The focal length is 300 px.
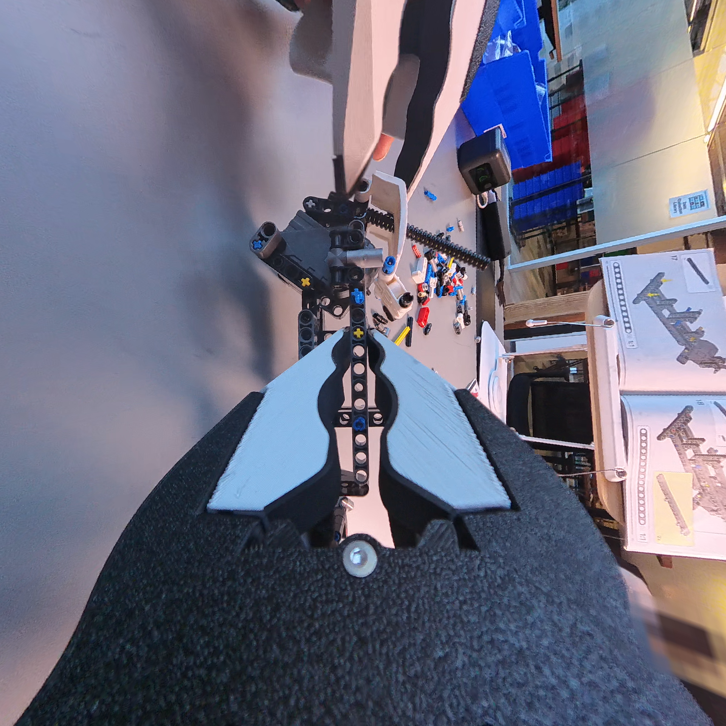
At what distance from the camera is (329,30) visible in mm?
126

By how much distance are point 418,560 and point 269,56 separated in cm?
27.1

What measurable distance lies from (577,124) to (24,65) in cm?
559.3

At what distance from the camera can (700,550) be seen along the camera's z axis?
1.196 ft

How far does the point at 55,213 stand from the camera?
10.8 cm

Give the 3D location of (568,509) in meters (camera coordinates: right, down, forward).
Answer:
(0.043, 0.031, 0.064)

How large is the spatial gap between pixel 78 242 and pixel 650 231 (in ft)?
15.110

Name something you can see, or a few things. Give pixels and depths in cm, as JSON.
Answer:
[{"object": "black perforated beam", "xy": [359, 393], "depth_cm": 13.5}, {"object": "partly built chassis", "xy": [314, 259], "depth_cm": 14.1}]

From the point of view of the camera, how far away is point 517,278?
4.295m

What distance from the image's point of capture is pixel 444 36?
0.447ft

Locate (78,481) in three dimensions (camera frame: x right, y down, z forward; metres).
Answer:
(-0.101, 0.042, 0.108)

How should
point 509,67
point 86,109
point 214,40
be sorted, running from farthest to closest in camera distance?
point 509,67 > point 214,40 > point 86,109

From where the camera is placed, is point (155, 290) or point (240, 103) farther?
point (240, 103)

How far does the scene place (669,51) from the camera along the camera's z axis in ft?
10.987

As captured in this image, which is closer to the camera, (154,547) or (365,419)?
(154,547)

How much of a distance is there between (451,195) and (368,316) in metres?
0.294

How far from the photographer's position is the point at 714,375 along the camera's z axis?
14.61 inches

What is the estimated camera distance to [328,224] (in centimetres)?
15.2
